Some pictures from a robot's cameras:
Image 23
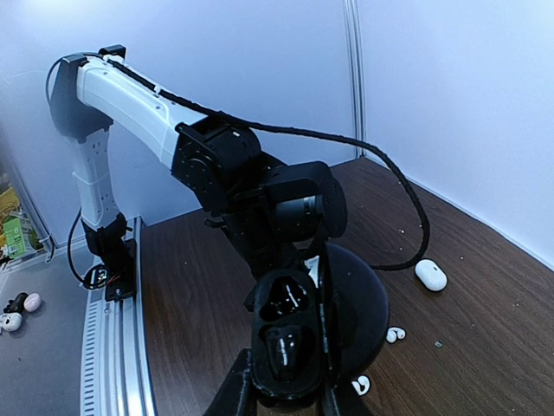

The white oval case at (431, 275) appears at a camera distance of 0.43m.
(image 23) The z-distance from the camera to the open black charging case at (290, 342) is 0.07m.
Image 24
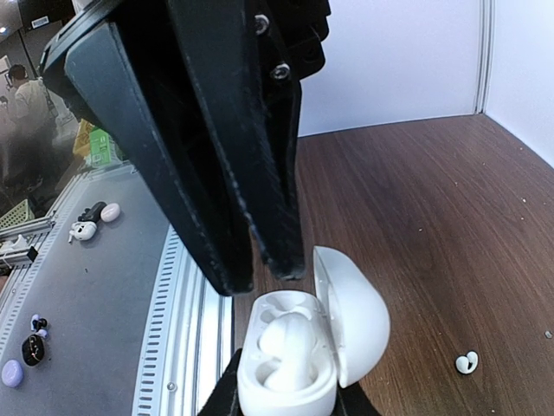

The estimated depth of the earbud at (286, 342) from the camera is 0.06m.
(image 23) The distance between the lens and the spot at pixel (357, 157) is 0.97m.
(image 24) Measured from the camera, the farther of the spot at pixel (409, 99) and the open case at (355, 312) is the spot at pixel (409, 99).
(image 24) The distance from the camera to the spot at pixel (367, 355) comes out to 0.07m.
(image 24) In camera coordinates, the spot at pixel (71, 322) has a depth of 0.37m.
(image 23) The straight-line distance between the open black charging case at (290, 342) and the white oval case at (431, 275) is 0.44m.
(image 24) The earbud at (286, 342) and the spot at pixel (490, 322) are 0.35m apart.
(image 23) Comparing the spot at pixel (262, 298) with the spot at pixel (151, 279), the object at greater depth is the spot at pixel (151, 279).
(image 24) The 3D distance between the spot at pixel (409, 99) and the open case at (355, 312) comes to 0.78m.
